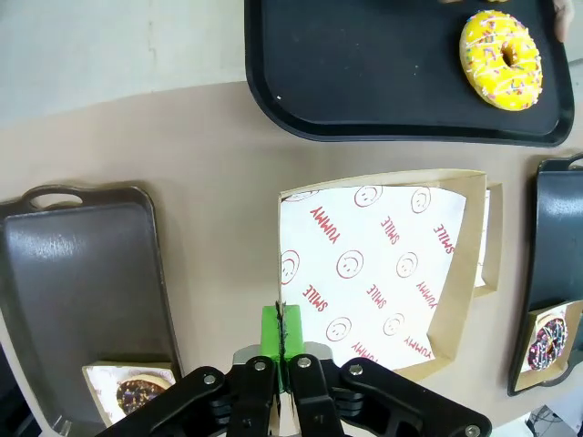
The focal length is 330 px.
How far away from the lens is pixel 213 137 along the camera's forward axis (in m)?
0.350

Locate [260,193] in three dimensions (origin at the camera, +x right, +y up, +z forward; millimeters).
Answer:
(-27, 35, 363)

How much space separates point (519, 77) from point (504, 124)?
0.051m

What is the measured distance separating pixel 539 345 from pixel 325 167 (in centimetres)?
43.9

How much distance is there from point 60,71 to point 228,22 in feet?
0.738

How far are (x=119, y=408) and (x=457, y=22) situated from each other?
59.2cm

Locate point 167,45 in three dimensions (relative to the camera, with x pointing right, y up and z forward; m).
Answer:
(-0.139, 0.210, 0.332)

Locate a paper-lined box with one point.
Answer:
(373, 264)

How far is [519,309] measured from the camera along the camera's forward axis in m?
0.410

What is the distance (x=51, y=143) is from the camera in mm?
333

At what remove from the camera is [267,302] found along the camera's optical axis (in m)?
0.381

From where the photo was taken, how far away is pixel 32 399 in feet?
1.249

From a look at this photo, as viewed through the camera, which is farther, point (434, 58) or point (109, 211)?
point (109, 211)

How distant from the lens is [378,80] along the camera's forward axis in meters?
0.249

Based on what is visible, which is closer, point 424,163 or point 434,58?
point 434,58

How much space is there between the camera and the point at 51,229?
1.128 feet

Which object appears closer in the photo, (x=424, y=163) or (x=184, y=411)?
(x=184, y=411)

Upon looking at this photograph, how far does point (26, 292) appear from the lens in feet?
1.159
